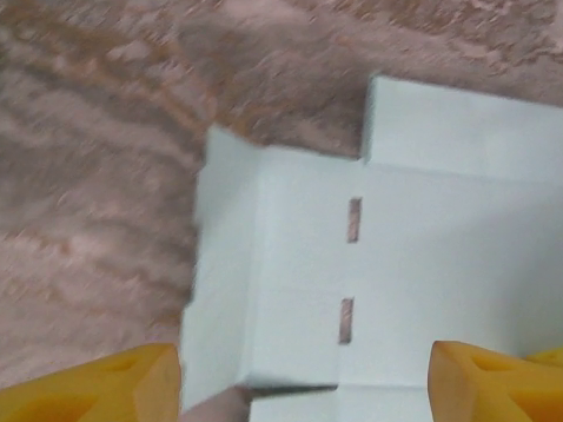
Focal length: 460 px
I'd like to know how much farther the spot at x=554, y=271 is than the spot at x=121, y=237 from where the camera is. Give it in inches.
1.3 inches.

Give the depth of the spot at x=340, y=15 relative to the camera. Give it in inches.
8.5 inches.

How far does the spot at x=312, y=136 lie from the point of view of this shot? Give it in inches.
8.3 inches.

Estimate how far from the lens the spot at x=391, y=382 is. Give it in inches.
8.3 inches.

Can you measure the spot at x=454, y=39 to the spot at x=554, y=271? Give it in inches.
5.0 inches.

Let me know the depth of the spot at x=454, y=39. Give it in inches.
8.9 inches.

